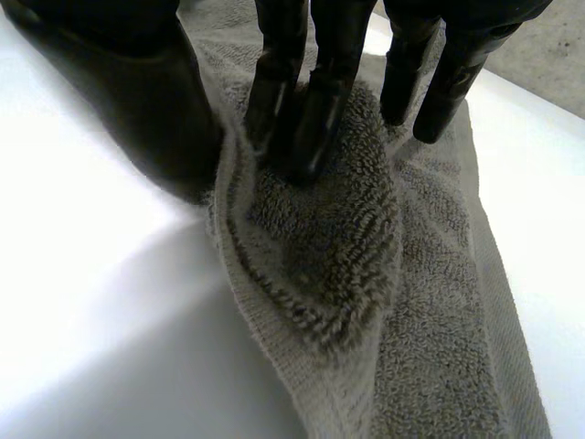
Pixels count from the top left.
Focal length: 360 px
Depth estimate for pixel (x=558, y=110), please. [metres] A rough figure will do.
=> 0.56 m
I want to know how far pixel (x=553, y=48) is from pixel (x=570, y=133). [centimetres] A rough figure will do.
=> 15 cm
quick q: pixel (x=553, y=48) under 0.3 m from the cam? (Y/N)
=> N
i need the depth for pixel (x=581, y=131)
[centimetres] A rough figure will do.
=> 52 cm
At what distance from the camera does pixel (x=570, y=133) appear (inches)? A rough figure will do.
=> 20 in
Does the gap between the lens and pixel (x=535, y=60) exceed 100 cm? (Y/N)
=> N
